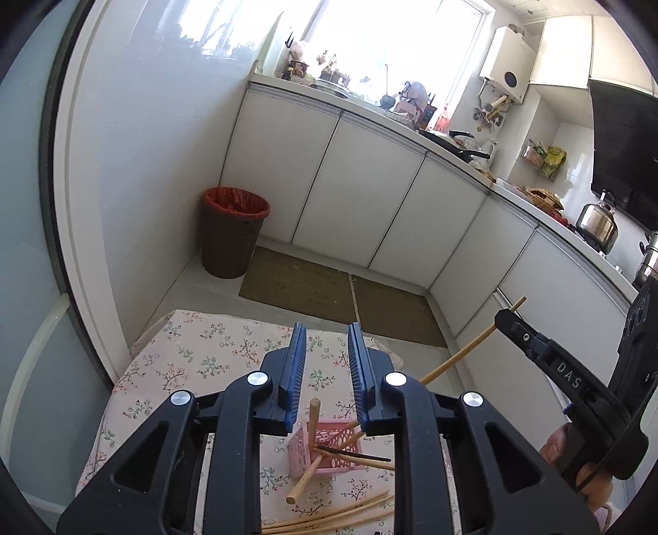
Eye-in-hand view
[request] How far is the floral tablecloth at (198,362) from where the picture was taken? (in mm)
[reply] 378
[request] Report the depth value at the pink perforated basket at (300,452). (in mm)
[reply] 262
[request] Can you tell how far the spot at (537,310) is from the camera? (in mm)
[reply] 661
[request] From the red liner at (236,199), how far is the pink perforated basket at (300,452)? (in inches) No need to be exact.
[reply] 37
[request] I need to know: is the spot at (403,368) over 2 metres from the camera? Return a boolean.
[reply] False
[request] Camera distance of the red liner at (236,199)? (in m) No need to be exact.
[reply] 0.97
